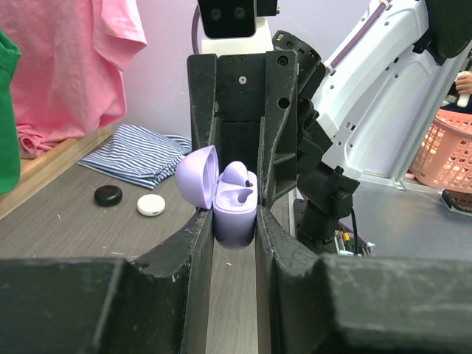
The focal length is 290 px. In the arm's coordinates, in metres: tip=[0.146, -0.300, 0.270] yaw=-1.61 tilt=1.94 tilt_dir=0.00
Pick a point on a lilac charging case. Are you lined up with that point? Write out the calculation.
Lilac charging case: pixel (200, 186)
Going straight down, the gripper lands at: (231, 210)
Offset right in the image ≈ -0.015 m
Offset up in the image ≈ -0.014 m, ignoring height (the point only appears above the landing spot because of the viewpoint)
Image right, in the arm's axes = (cos(yaw), sin(yaw)) = (cos(-1.61), sin(-1.61)) = (-0.039, -0.999)
Image up, in the arm's axes = (-sin(yaw), cos(yaw)) = (0.999, -0.039)
Move = offset right × image right + offset up × image up = -0.015 × (-0.039, -0.999) + (-0.014) × (0.999, -0.039) = (-0.013, 0.016) m
New position = tip + move = (0.146, -0.300) + (-0.013, 0.016) = (0.133, -0.284) m
Distance to move = √((-0.013)² + 0.016²) = 0.021 m
Lined up (within 0.02 m)? 0.021 ≥ 0.02, so no
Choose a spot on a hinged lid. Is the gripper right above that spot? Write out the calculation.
Hinged lid: pixel (197, 171)
Going straight down, the gripper lands at: (231, 210)
Offset right in the image ≈ -0.018 m
Offset up in the image ≈ -0.010 m, ignoring height (the point only appears above the landing spot because of the viewpoint)
Image right, in the arm's axes = (cos(yaw), sin(yaw)) = (cos(-1.61), sin(-1.61)) = (-0.039, -0.999)
Image up, in the arm's axes = (-sin(yaw), cos(yaw)) = (0.999, -0.039)
Move = offset right × image right + offset up × image up = -0.018 × (-0.039, -0.999) + (-0.010) × (0.999, -0.039) = (-0.009, 0.018) m
New position = tip + move = (0.146, -0.300) + (-0.009, 0.018) = (0.137, -0.282) m
Distance to move = √((-0.009)² + 0.018²) = 0.02012 m
Lined up (within 0.02 m)? 0.02012 ≥ 0.02, so no
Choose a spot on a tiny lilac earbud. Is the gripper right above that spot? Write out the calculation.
Tiny lilac earbud: pixel (234, 175)
Going straight down, the gripper lands at: (231, 210)
Offset right in the image ≈ 0.000 m
Offset up in the image ≈ 0.005 m
Image right, in the arm's axes = (cos(yaw), sin(yaw)) = (cos(-1.61), sin(-1.61)) = (-0.039, -0.999)
Image up, in the arm's axes = (-sin(yaw), cos(yaw)) = (0.999, -0.039)
Move = offset right × image right + offset up × image up = 0.000 × (-0.039, -0.999) + 0.005 × (0.999, -0.039) = (0.005, 0.000) m
New position = tip + move = (0.146, -0.300) + (0.005, 0.000) = (0.151, -0.300) m
Distance to move = √(0.005² + 0.000²) = 0.005 m
Lined up (within 0.02 m)? 0.005 < 0.02, so yes
